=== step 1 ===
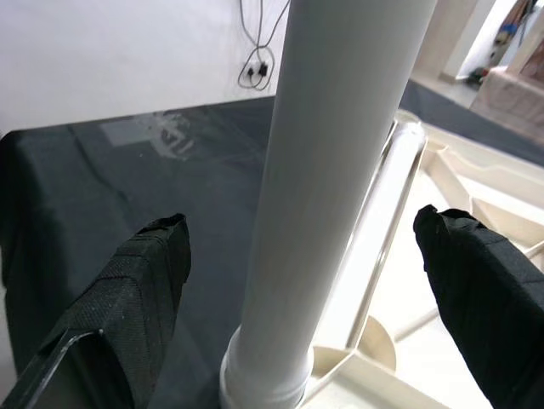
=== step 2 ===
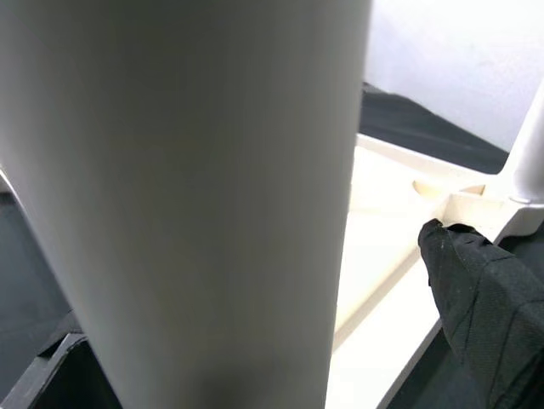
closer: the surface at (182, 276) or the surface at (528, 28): surface at (182, 276)
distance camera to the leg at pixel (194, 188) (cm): 5
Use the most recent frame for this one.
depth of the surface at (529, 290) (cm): 7
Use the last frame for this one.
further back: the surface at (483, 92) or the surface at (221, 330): surface at (483, 92)
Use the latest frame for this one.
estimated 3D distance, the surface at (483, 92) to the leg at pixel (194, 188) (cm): 59
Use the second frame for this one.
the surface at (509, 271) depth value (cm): 7
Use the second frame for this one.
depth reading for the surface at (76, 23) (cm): 4
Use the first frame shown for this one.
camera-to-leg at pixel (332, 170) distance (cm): 10
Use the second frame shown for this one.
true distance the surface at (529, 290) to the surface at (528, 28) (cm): 51
